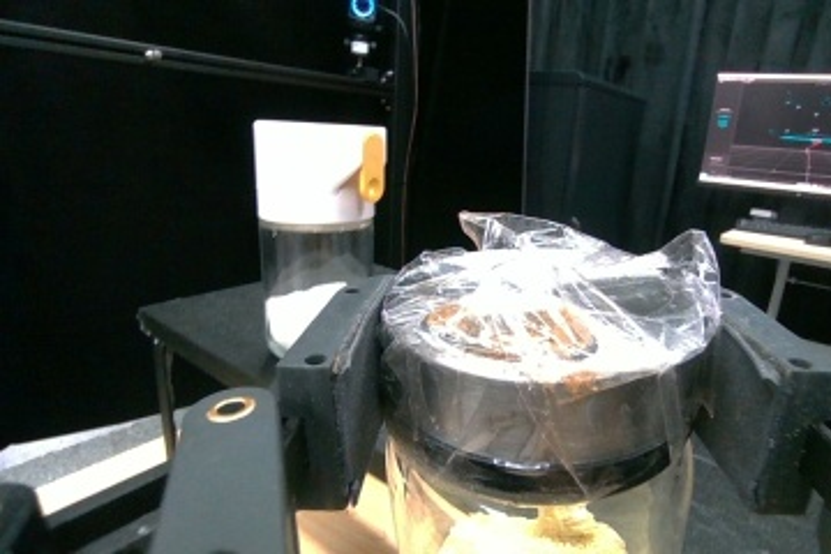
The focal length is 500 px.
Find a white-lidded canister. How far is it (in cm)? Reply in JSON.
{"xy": [322, 160], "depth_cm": 23.7}
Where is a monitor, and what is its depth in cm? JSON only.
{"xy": [813, 132], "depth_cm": 149.9}
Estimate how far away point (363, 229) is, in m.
0.27
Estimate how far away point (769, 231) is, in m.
1.44
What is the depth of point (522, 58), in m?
1.42
